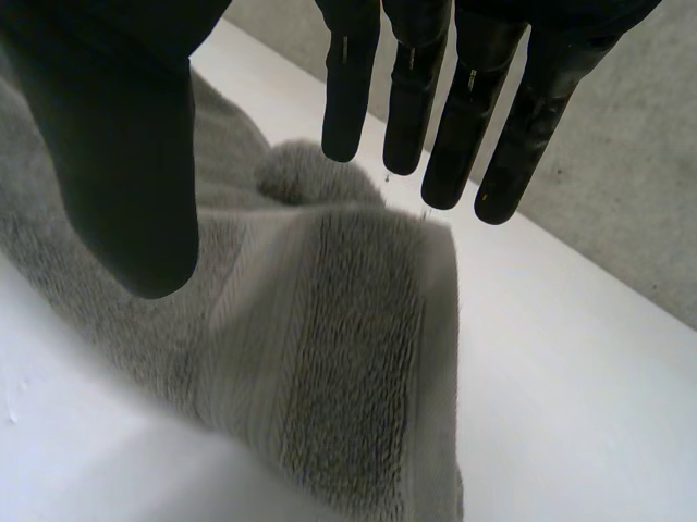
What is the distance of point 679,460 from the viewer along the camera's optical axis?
1.278 ft

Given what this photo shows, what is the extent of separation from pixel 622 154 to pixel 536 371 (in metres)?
0.33

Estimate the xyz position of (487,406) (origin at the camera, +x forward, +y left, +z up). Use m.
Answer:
(0.366, -0.122, -0.128)

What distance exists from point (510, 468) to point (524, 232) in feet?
1.14

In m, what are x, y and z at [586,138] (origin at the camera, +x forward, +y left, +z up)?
(0.562, -0.319, 0.157)

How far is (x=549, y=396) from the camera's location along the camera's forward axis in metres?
0.40

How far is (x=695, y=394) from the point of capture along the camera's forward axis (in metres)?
0.46

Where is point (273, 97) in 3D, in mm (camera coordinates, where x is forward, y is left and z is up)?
(637, 105, 239)

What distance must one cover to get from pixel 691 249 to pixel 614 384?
0.23 meters

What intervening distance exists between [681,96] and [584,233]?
19.3 cm

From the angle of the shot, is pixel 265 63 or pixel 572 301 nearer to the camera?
pixel 572 301

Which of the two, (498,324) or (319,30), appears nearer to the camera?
(498,324)

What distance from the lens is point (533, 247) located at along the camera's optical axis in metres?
0.57

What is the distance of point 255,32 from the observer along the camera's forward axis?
0.82m

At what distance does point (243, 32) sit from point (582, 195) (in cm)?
68.2

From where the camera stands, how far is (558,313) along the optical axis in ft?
1.60

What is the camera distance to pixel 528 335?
1.466 feet

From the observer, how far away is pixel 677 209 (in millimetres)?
527

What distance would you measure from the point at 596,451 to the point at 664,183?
1.167 ft

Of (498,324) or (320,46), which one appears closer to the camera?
(498,324)

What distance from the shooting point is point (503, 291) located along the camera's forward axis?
1.586 ft
